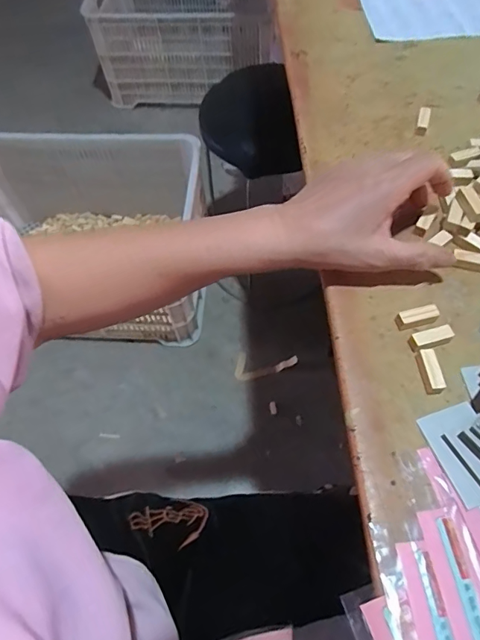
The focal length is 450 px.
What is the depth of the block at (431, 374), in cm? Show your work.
Edges: (423, 349), (438, 393)
Actual size ≈ 3.3 cm
Apparent size = √((438 − 423)² + (393 − 349)²) = 46 px
Distance from the camera = focal length × actual size ÷ apparent size = 450 × 3.3 ÷ 46 = 32.3 cm
